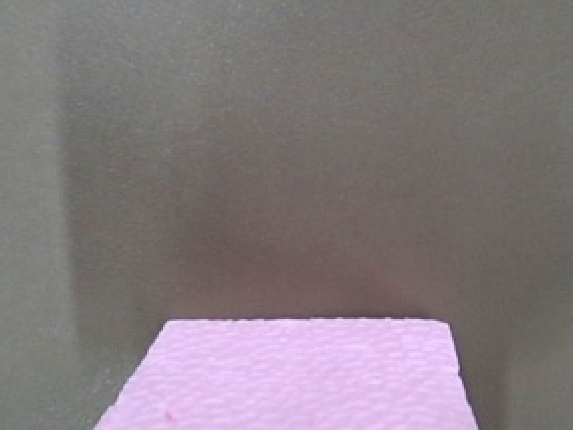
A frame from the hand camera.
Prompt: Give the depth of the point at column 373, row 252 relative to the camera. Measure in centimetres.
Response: 16.2

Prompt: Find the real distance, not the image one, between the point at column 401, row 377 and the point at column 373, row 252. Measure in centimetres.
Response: 3.6

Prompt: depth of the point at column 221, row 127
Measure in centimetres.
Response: 15.8

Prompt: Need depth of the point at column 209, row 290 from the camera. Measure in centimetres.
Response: 16.5

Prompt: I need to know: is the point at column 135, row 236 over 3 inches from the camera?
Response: yes

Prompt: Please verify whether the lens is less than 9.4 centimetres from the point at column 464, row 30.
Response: no

